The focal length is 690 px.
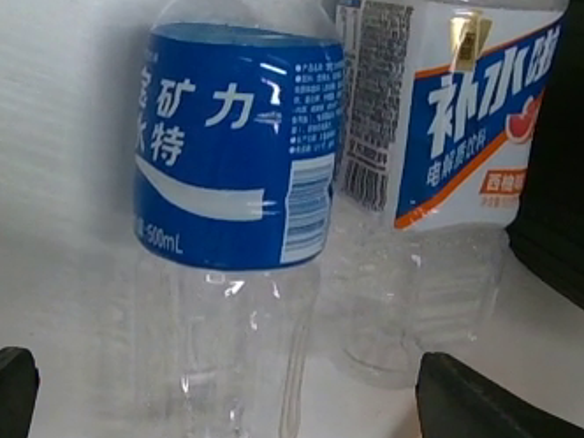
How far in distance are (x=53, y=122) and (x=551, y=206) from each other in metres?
0.200

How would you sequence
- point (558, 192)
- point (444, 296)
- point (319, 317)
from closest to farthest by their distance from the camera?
point (444, 296) → point (558, 192) → point (319, 317)

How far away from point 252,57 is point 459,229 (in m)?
0.097

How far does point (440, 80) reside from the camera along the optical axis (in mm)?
218

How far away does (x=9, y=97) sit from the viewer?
0.729 ft

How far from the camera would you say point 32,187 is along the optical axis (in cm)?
23.5

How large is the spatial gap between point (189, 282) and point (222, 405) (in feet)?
0.222

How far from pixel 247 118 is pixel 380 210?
6.4 cm

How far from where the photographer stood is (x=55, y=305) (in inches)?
9.96

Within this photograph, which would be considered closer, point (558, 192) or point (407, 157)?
point (407, 157)

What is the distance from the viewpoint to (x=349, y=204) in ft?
0.819

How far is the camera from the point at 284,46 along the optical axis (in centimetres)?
19.5

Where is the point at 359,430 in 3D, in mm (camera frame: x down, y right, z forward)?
(108, 35, 349)

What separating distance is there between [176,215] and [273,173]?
0.105 feet

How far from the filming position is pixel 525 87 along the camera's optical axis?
0.756 feet

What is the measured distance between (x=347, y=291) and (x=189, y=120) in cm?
14.0

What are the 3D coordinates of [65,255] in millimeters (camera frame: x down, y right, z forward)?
(14, -83, 248)

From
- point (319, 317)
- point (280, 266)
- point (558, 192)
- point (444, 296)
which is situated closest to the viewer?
point (280, 266)

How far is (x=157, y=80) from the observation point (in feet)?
0.664

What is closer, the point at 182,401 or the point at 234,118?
the point at 234,118

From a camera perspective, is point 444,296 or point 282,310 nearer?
point 444,296

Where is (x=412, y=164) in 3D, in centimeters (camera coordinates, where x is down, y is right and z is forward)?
(-1.7, 3.8, 22.7)

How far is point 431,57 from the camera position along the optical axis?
0.707 ft
